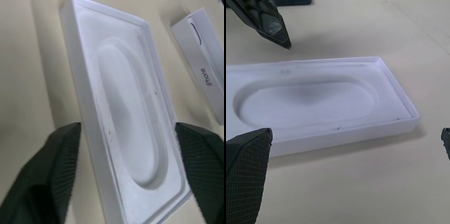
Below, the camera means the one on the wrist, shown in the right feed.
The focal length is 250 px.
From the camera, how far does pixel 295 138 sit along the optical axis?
18.8 centimetres

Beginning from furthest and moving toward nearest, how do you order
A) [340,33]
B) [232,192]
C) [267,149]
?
[340,33] > [267,149] > [232,192]

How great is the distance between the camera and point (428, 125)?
0.225 m

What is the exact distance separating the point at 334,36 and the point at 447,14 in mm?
203

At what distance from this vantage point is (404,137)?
212mm

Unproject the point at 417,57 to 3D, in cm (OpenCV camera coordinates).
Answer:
(9.5, -6.5, 29.9)

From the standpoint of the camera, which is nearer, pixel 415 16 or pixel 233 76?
pixel 233 76

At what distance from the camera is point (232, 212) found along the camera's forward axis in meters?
0.063

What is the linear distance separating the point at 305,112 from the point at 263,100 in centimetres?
3.9

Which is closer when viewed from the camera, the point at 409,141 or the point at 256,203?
the point at 256,203

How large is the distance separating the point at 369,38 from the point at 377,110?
12.8 centimetres

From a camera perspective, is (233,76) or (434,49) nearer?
(233,76)

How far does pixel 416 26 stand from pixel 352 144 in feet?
0.757

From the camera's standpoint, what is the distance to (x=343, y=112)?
22.1 cm

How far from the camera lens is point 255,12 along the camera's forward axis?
0.701ft

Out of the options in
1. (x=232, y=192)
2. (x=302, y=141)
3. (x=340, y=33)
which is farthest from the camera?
(x=340, y=33)

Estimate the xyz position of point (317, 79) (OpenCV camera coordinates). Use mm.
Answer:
(-20, -31, 244)

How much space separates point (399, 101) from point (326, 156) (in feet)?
0.303

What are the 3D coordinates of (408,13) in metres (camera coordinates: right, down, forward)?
(0.105, -0.147, 0.375)

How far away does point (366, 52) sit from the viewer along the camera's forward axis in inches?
11.49

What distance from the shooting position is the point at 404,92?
23.8 cm

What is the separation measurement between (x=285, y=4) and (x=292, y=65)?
0.490 ft

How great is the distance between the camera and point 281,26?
0.757 ft
